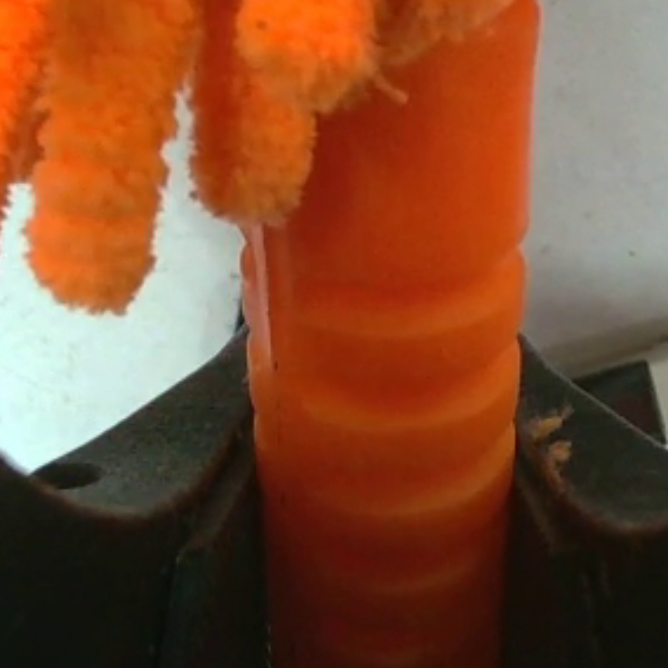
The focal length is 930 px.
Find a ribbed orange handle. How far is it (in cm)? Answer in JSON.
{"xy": [384, 297], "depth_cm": 7.6}
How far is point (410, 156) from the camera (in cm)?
7.1
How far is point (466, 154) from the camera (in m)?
0.073
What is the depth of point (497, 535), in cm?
8.7
